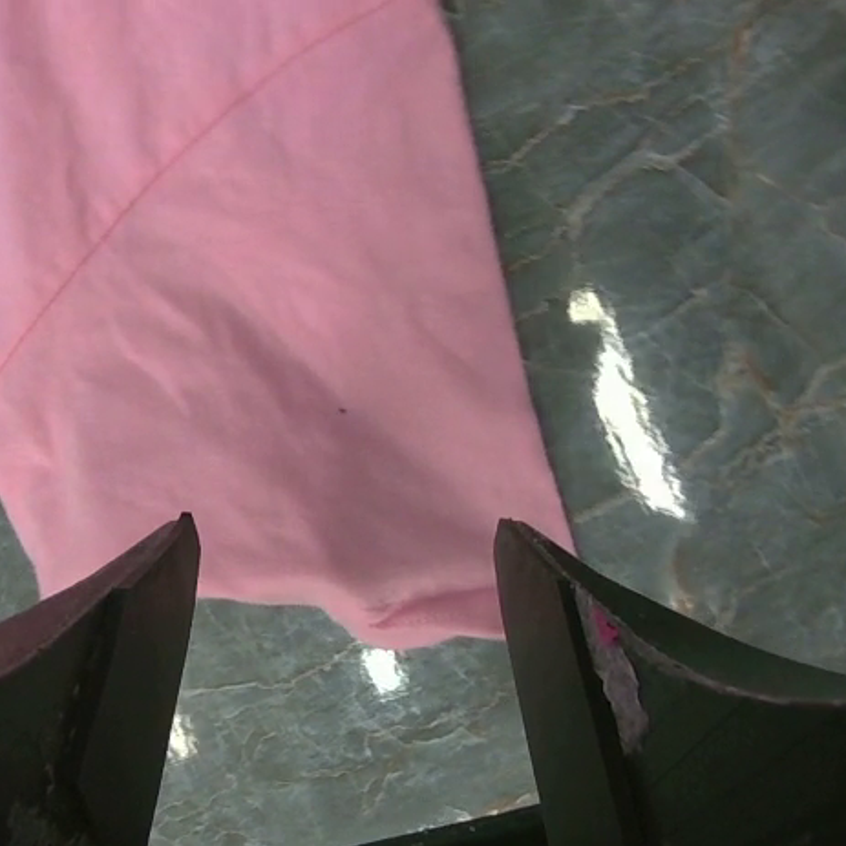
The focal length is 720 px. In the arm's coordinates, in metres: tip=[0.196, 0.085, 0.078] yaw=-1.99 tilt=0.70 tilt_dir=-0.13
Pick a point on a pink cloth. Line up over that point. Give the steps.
Pink cloth: at (128, 262)
Where the gripper would land: (399, 464)
Gap right in the picture: about -0.083 m
Gap up in the picture: about 0.061 m
Picture right, in the arm's axes = (cos(yaw), sin(yaw)) = (cos(-1.99), sin(-1.99)) = (-0.407, -0.913)
Picture up, in the arm's axes = (-sin(yaw), cos(yaw)) = (0.913, -0.407)
Move = gap right * picture right + gap up * picture up = -0.083 * (-0.407, -0.913) + 0.061 * (0.913, -0.407) = (0.089, 0.051) m
New position = tip + move = (0.196, 0.085) + (0.089, 0.051) = (0.285, 0.136) m
Length of the move = sqrt(0.089^2 + 0.051^2) = 0.103 m
Lined up already (within 0.02 m)? 0.103 >= 0.02, so no
